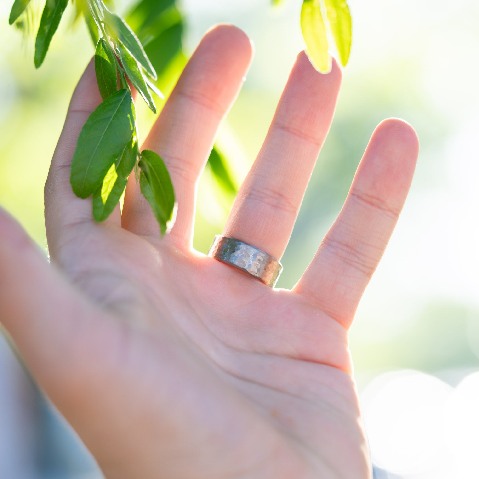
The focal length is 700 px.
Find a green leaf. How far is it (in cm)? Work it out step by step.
Location: (101, 142)
Edge pixels: (76, 195), (127, 89)
Span in pixels = sqrt((127 - 76)**2 + (195 - 89)**2) = 118 px
Real span ~ 3.0 cm
Depth = focal length * real span / span in pixels = 700 * 3.0 / 118 = 17.8 cm
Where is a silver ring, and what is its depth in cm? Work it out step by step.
Location: (246, 258)
Edge pixels: (212, 242), (278, 275)
Span in pixels = sqrt((278 - 212)**2 + (275 - 242)**2) = 74 px
Real span ~ 2.4 cm
Depth = focal length * real span / span in pixels = 700 * 2.4 / 74 = 22.7 cm
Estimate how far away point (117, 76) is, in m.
0.186
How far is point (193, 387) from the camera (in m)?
0.174
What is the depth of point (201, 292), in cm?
20.9
